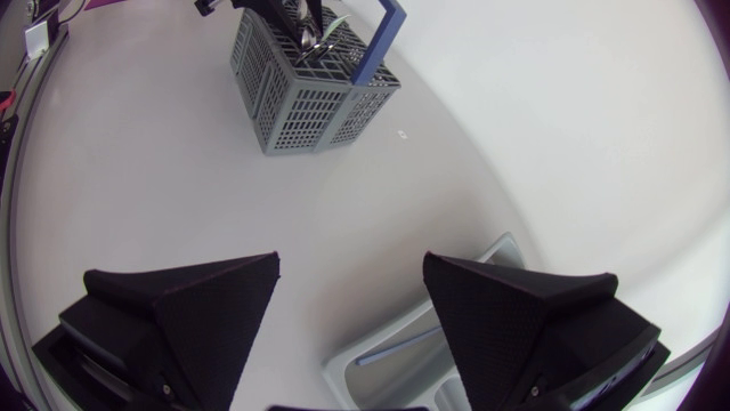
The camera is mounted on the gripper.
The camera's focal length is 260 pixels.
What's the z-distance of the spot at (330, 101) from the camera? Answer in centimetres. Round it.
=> 25 cm
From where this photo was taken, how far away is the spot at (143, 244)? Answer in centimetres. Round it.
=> 18 cm
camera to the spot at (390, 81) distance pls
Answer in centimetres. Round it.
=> 29 cm
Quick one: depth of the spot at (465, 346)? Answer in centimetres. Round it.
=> 7 cm
